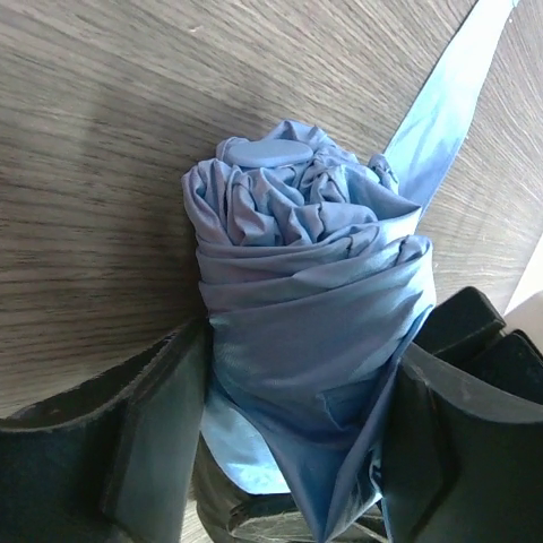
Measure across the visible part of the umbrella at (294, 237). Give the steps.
True size ~ 6.4 cm
Edges: (186, 208), (431, 274)
Size in the image = sqrt((431 - 186)**2 + (274 - 208)**2) = 254 px
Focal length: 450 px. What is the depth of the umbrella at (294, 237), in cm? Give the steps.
Distance = focal length * true size / size in the image = 450 * 6.4 / 254 = 11.3 cm
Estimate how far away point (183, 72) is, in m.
0.109
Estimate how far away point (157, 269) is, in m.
0.129
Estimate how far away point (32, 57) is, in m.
0.084
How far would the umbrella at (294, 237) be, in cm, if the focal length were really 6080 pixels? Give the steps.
Distance = focal length * true size / size in the image = 6080 * 6.4 / 254 = 153.2 cm
